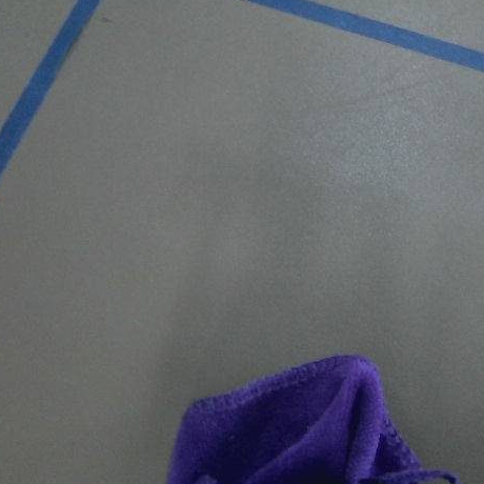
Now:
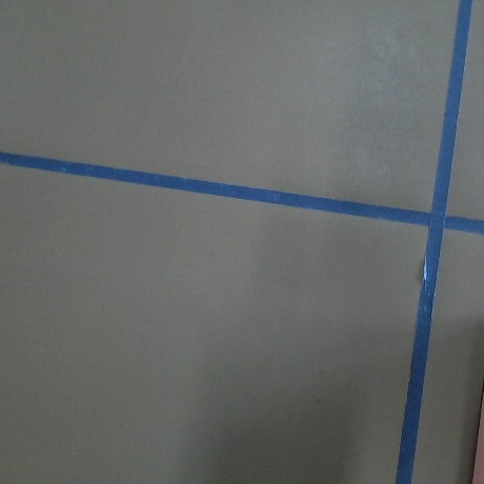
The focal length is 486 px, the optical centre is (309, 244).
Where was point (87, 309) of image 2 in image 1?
[388, 259]
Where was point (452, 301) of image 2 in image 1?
out of view
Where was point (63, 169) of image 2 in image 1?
[338, 26]
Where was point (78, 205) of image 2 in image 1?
[365, 85]
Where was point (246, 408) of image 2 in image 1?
out of view
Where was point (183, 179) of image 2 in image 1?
out of view
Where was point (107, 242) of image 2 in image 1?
[419, 151]
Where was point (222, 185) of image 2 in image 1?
out of view
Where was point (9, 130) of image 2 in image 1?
out of view
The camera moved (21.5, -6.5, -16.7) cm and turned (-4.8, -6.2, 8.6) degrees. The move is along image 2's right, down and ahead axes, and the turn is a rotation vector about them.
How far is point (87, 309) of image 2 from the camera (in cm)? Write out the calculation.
In image 1: (388, 259)
Lens distortion: small
Without the rotation = (388, 259) rotated by (4.8, 6.2, -8.6) degrees = (442, 202)
Parallax in x = 442 − 87 = 355 px
Pixels from centre = 442 − 309 = 133 px
Depth = (focal length × move right − pixels from centre × move ahead) ÷ parallax = (486 × 21.5 − 133 × (-16.7)) ÷ 355 = (10449 − (-2221.1)) ÷ 355 = 12670.1 ÷ 355 = 35.7 cm
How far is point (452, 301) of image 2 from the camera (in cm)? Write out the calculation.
In image 1: out of view, so can't triangulate
Depth by eye ≈ 34.0 cm
